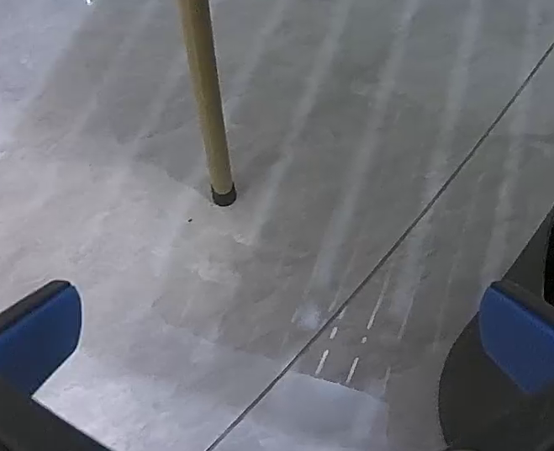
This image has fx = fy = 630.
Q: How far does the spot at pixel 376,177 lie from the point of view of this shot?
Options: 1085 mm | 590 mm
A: 590 mm
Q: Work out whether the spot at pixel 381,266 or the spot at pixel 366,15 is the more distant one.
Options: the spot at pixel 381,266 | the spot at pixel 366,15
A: the spot at pixel 366,15
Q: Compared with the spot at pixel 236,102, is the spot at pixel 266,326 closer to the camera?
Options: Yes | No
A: Yes
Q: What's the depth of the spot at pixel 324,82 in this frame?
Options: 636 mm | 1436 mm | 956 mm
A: 636 mm
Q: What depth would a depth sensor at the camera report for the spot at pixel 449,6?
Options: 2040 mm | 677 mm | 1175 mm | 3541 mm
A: 677 mm
